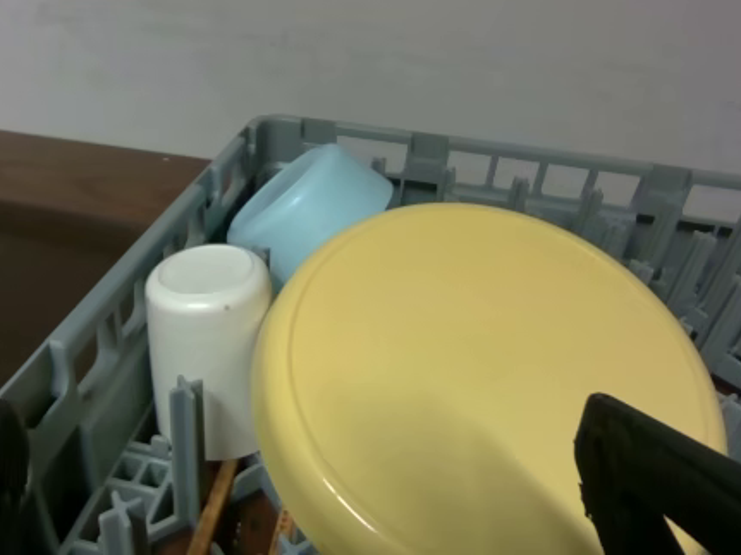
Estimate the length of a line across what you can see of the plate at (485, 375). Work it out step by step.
True span ≈ 16.7 cm
Opposite edges: (255, 378), (709, 378)
Apparent span = 709 − 255 = 454 px
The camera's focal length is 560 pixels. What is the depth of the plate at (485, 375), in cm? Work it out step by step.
Distance = focal length × true span ÷ apparent span = 560 × 16.7 ÷ 454 = 20.6 cm
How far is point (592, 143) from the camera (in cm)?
55.3
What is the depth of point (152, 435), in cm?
29.6
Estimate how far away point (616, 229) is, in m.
0.454
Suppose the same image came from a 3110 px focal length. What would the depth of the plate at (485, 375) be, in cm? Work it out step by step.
Distance = focal length × true span ÷ apparent span = 3110 × 16.7 ÷ 454 = 114.4 cm
